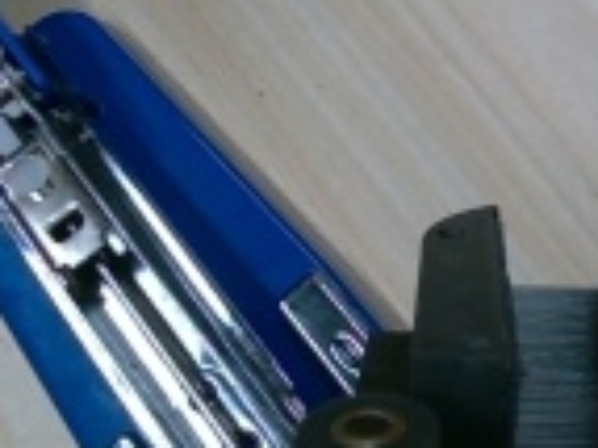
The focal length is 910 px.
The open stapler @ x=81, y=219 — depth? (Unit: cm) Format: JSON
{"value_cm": 17.2}
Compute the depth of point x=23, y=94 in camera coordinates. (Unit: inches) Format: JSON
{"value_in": 7.1}
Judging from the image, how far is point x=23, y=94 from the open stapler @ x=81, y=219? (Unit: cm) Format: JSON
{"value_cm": 2.7}
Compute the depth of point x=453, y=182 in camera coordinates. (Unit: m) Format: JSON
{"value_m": 0.179}
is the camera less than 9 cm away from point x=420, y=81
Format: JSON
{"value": false}
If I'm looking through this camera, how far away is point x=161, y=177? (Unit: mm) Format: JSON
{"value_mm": 186}
